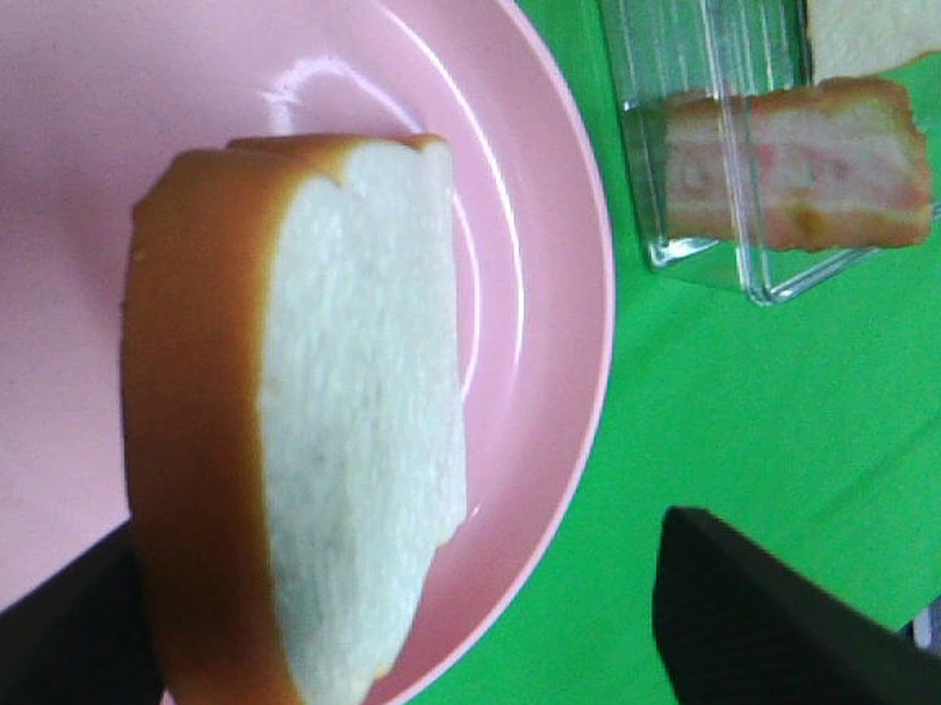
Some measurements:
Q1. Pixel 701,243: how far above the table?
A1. Approx. 2.3 cm.

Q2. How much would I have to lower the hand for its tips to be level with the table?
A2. Approx. 10.4 cm.

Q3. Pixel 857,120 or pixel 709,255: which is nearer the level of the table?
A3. Pixel 709,255.

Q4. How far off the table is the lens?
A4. Approx. 20.1 cm.

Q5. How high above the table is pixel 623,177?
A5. Approx. 0.0 cm.

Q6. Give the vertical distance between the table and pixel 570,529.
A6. Approx. 0.0 cm.

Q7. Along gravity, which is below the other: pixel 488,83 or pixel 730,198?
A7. Pixel 488,83.

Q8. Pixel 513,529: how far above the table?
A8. Approx. 2.3 cm.

